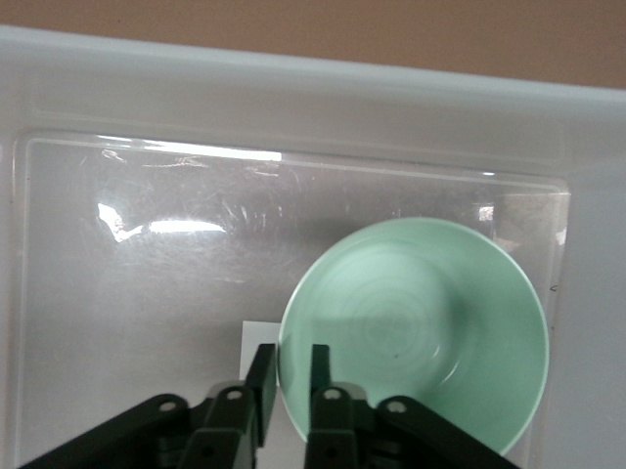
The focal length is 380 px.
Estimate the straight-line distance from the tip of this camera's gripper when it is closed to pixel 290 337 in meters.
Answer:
0.02

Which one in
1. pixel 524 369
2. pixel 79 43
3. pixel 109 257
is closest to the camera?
pixel 79 43

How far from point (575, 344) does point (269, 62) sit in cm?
21.5

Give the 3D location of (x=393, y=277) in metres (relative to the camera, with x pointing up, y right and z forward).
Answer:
(-0.021, 0.043, 0.208)

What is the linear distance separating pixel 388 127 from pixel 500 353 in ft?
0.41

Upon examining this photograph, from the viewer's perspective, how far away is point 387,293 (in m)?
0.21

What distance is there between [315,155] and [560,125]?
4.38 inches

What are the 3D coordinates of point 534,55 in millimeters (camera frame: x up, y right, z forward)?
(101, 120, 206)

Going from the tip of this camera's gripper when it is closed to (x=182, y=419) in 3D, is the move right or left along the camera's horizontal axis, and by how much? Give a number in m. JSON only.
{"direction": "left", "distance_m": 0.028}

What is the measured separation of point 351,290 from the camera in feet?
0.68

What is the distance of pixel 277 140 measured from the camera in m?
0.18

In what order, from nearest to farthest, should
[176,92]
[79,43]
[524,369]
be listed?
[79,43] < [176,92] < [524,369]

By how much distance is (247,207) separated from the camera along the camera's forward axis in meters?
0.20

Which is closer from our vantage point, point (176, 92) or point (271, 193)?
point (176, 92)

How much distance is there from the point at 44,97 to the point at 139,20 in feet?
0.26

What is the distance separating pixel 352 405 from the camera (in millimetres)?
114

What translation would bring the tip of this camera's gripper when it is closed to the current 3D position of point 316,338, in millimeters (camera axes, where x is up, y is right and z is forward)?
(8, 11, 43)

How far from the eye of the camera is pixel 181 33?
19.5 cm

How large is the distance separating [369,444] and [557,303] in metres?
0.16

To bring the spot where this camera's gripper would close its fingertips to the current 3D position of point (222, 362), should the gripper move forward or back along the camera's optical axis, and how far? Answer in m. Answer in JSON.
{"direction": "forward", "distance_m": 0.043}

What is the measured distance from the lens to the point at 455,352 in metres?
0.21

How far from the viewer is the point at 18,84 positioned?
0.427 ft

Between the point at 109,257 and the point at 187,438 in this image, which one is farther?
the point at 109,257

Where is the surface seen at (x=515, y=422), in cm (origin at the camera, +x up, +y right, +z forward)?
(-8.3, 9.0, 16.9)

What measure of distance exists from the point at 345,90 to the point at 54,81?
97mm

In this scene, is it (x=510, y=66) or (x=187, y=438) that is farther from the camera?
(x=510, y=66)

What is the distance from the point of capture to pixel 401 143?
0.17 meters
